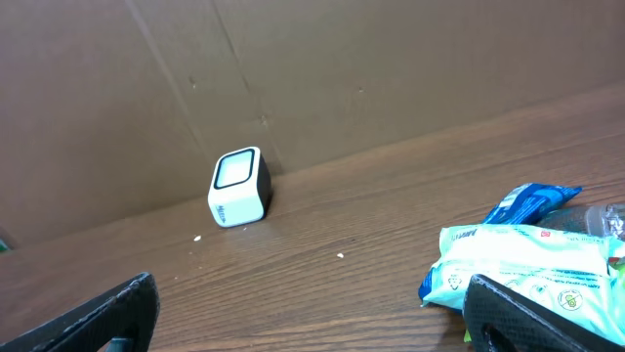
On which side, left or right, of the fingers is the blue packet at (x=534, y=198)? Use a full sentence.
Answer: With the gripper as reference, the blue packet at (x=534, y=198) sits to the right.
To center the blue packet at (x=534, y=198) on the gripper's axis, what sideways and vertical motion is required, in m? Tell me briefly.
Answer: Move the gripper 0.215m right and 0.075m down.
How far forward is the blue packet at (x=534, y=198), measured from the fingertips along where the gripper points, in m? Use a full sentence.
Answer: Along where the gripper points, the separation between its tips and the blue packet at (x=534, y=198) is 0.194m.
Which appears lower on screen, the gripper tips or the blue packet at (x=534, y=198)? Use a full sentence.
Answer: In the 2D image, the gripper tips appear lower than the blue packet at (x=534, y=198).
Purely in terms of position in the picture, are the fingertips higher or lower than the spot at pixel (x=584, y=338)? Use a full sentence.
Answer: The fingertips are higher in the picture.
